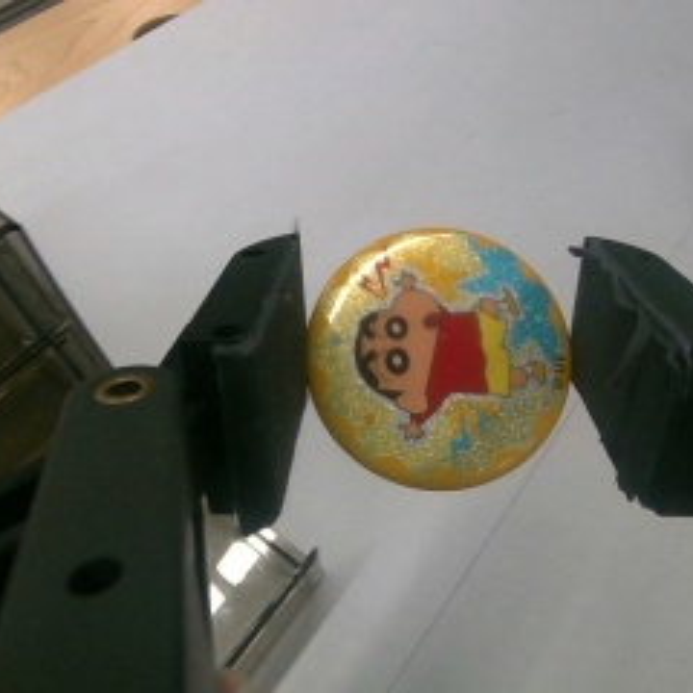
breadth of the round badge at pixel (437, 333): 3.8 centimeters
